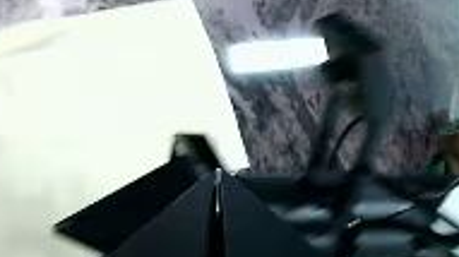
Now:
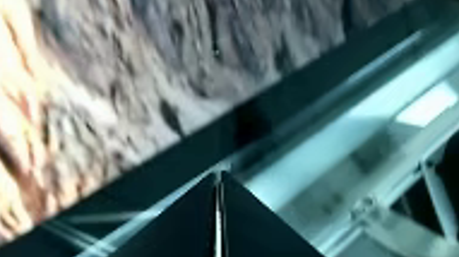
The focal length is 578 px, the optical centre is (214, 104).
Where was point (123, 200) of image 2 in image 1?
out of view
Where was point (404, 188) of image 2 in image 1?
out of view
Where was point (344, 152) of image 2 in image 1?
out of view
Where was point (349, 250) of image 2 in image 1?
out of view
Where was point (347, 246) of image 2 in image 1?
out of view
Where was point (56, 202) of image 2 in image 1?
out of view
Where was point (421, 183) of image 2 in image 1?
out of view
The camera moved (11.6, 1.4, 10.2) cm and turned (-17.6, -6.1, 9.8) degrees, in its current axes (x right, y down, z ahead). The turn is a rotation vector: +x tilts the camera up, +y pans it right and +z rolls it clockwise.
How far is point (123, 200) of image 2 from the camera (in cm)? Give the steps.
Same point in image 1: out of view, so can't triangulate
Depth by eye: about 51.7 cm
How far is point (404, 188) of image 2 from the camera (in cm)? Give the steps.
Same point in image 1: out of view, so can't triangulate
Depth by eye: about 64.8 cm
